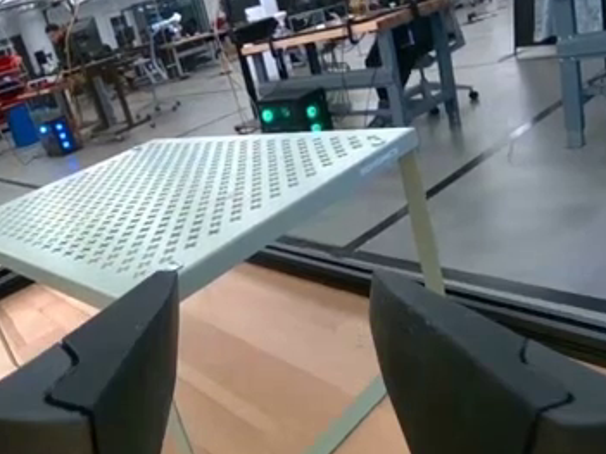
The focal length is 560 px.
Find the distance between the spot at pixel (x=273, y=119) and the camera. ~3549mm.
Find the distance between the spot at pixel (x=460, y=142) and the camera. ~3518mm.
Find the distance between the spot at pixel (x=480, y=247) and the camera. ~2304mm.
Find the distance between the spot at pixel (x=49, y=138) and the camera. ~4427mm.
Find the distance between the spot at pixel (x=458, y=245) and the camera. ~2355mm.
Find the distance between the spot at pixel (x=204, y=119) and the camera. ~4188mm.
